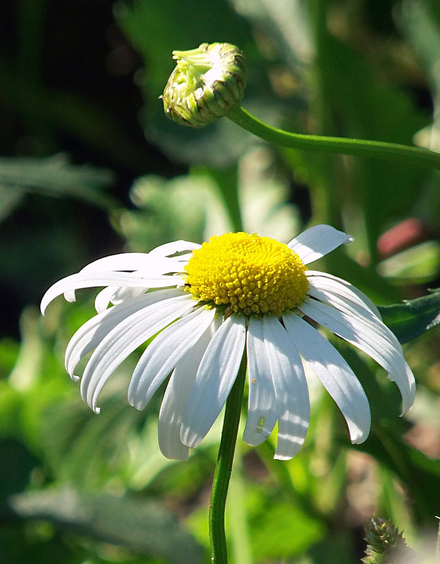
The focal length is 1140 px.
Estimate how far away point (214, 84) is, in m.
0.17
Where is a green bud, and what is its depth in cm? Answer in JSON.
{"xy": [204, 84], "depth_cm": 16.7}
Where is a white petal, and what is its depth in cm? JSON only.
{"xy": [180, 396], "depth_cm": 16.7}
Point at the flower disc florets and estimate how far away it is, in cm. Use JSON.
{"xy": [247, 275], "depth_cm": 17.8}
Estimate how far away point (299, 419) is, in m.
0.16
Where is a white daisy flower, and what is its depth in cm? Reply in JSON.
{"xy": [230, 326], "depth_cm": 17.1}
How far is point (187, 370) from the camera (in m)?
0.17
